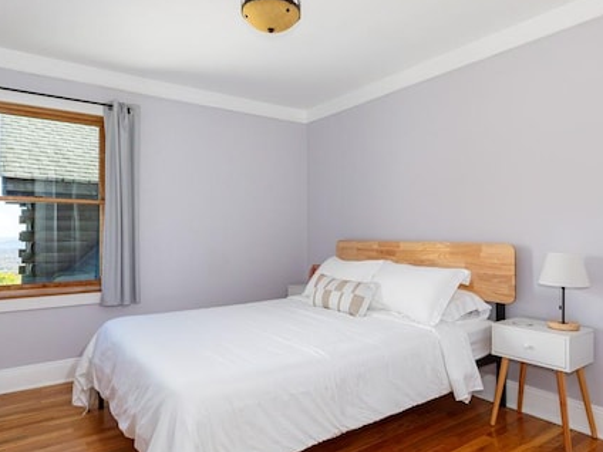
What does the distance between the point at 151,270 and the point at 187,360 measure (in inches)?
81.5

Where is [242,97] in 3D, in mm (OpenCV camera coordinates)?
(-589, -1294, 4361)

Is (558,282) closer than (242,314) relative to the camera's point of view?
Yes

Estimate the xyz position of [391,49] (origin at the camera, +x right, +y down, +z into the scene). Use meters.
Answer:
(0.67, -1.31, 3.18)

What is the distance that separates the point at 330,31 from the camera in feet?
9.49

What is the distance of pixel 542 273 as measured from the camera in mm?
2392

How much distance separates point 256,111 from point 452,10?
2347 millimetres

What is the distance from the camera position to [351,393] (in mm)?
2092

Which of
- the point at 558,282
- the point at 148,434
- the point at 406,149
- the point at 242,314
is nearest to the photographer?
the point at 148,434

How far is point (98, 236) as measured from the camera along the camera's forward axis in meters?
3.74

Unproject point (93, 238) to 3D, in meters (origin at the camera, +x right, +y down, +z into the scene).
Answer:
(-1.77, 0.10, 3.73)

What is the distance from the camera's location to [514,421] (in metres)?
2.67

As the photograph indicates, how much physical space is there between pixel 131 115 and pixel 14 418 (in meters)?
2.39

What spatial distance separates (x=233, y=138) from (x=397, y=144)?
1.65 meters

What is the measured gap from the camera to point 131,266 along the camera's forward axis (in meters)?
3.71

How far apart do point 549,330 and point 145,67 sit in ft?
11.5

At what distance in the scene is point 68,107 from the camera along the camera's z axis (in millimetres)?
3546

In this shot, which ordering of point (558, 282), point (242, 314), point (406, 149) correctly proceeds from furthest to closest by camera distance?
point (406, 149) > point (242, 314) > point (558, 282)

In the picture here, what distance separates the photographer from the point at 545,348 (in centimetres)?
235

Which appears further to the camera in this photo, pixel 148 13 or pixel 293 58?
pixel 293 58

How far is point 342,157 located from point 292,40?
4.98 feet

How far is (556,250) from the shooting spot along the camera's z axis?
2.64 meters

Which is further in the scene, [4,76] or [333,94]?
[333,94]
